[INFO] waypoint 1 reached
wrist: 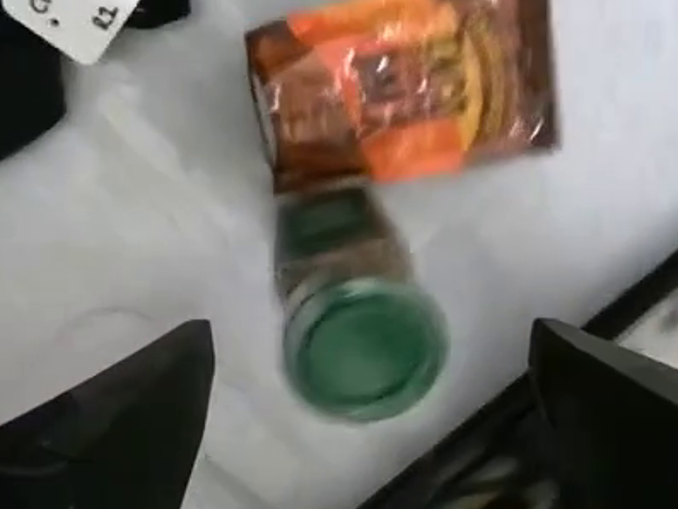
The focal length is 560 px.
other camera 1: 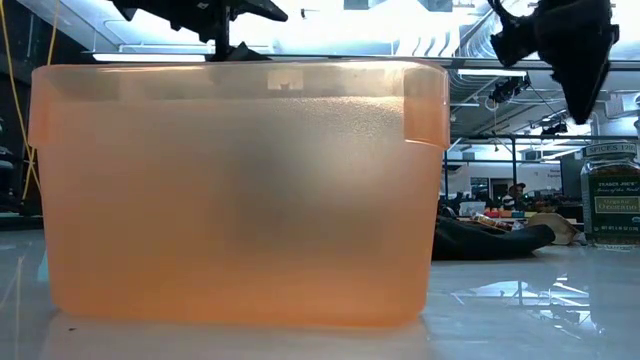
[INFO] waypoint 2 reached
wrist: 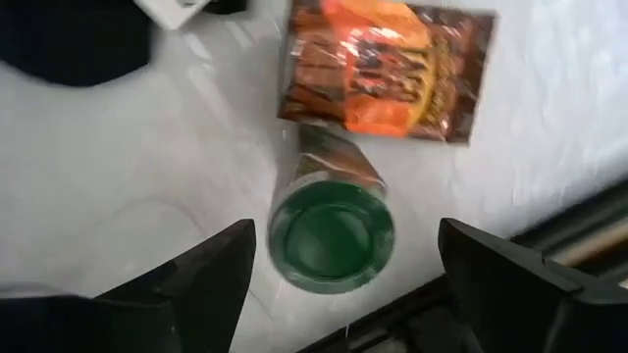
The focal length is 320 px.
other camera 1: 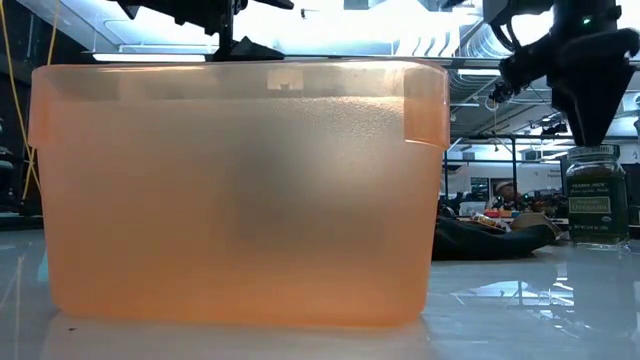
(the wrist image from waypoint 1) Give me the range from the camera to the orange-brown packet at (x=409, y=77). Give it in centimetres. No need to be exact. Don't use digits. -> Twenty-three centimetres.
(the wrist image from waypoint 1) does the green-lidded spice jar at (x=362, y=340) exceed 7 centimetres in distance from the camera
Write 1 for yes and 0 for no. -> 1
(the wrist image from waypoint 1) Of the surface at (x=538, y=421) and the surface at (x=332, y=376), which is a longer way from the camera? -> The surface at (x=538, y=421).
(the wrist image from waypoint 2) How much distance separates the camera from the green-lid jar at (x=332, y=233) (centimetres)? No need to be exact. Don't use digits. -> Eleven centimetres.
